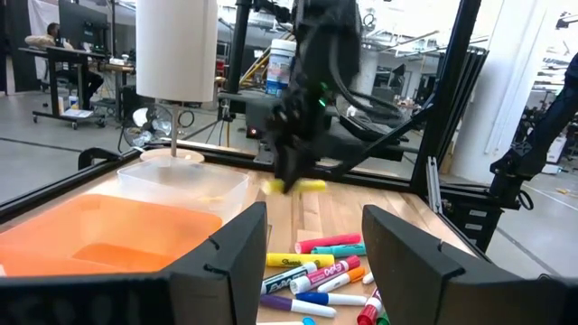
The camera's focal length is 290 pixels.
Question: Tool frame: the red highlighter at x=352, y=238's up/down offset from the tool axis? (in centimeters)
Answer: 20.4 down

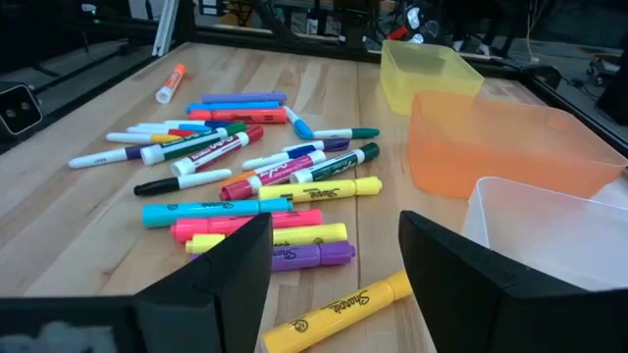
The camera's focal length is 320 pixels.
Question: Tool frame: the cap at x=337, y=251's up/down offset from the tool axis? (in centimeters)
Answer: 8.5 down

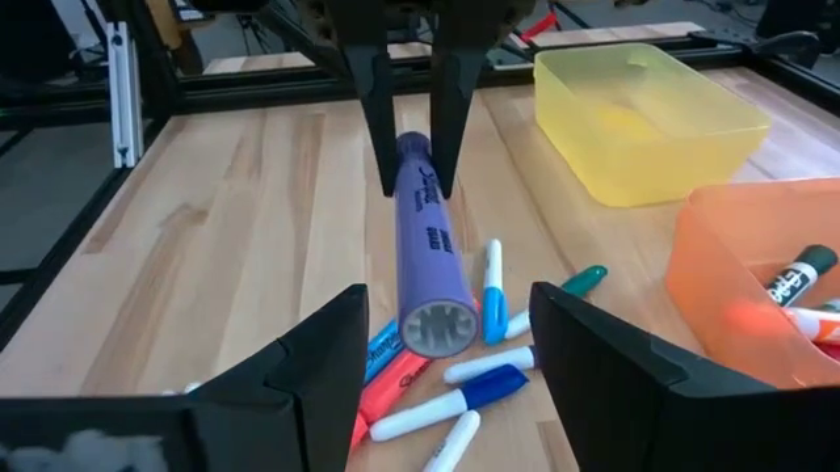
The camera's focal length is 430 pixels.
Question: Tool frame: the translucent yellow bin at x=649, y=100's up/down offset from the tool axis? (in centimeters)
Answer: 3.1 up

